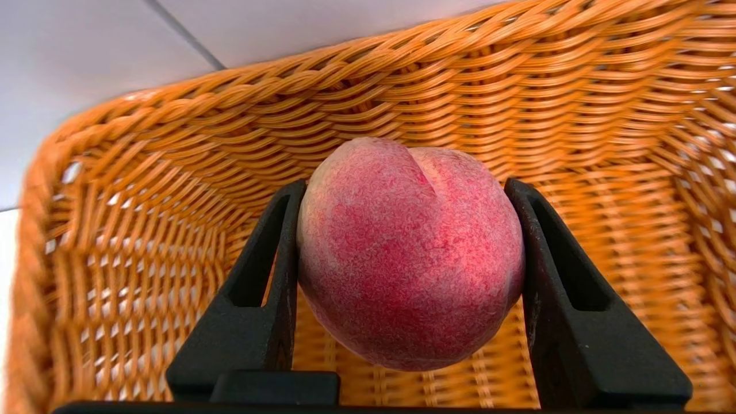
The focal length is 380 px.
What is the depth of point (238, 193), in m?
0.186
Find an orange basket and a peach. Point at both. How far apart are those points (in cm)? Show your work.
Orange basket: pixel (571, 88), depth ≈ 13.8 cm
Peach: pixel (410, 242), depth ≈ 9.2 cm
Offset across the image ≈ 8.4 cm
Depth offset = 13.8 - 9.2 = 4.6 cm
Total distance = √(offset across the image² + depth offset²) = √(8.4² + 4.6²) = 9.6 cm
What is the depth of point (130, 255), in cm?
15.9
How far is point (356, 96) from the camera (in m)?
0.137
